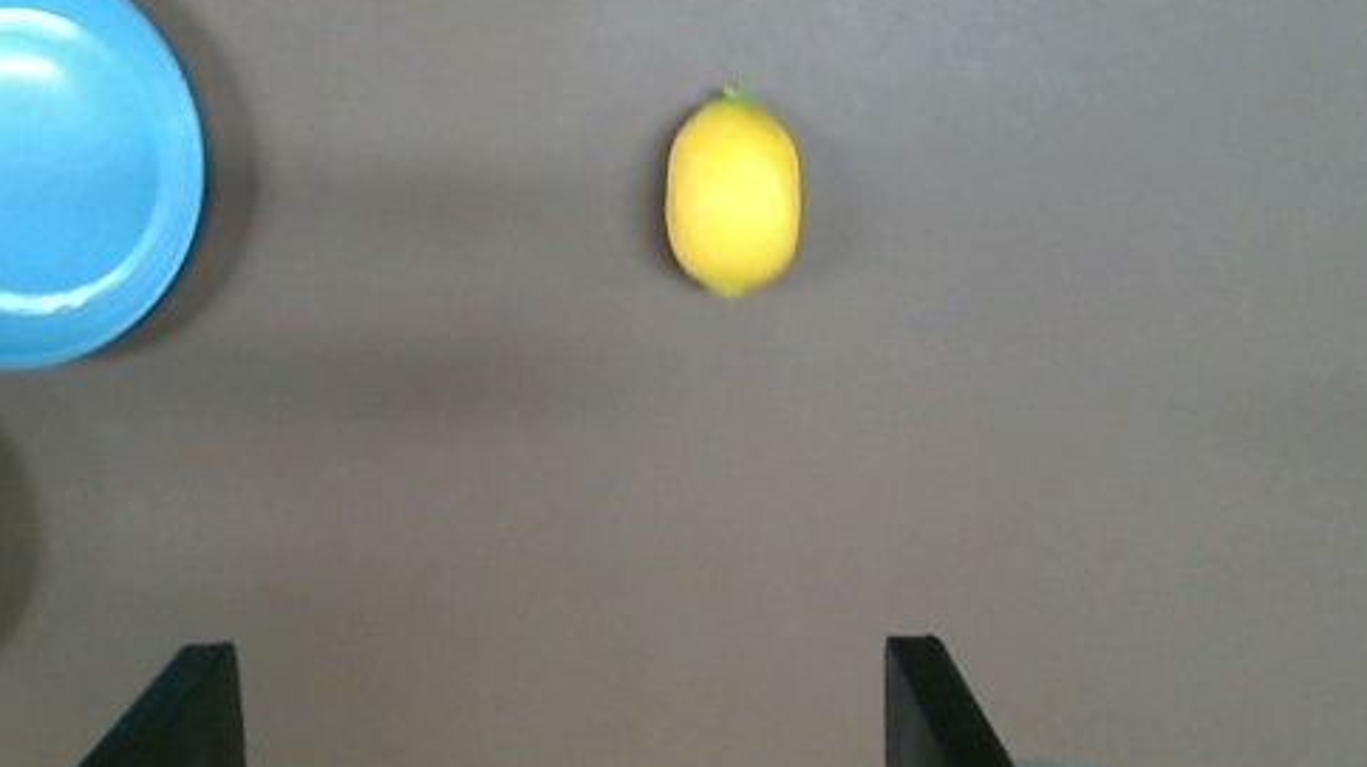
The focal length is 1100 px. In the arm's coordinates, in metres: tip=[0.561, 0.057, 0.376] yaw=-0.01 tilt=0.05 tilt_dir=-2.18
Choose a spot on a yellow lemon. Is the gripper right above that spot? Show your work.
Yellow lemon: pixel (734, 168)
Spot straight below the gripper: (631, 256)
Error right in the image ≈ 0.047 m
Error up in the image ≈ 0.047 m
Image right, in the arm's axes = (cos(yaw), sin(yaw)) = (cos(-0.01), sin(-0.01)) = (1.000, -0.010)
Image up, in the arm's axes = (-sin(yaw), cos(yaw)) = (0.010, 1.000)
Move = error right × image right + error up × image up = 0.047 × (1.000, -0.010) + 0.047 × (0.010, 1.000) = (0.047, 0.047) m
Goal = tip + move = (0.561, 0.057) + (0.047, 0.047) = (0.608, 0.104) m
Length of the move = √(0.047² + 0.047²) = 0.066 m
Lined up (within 0.02 m)? 0.066 ≥ 0.02, so no
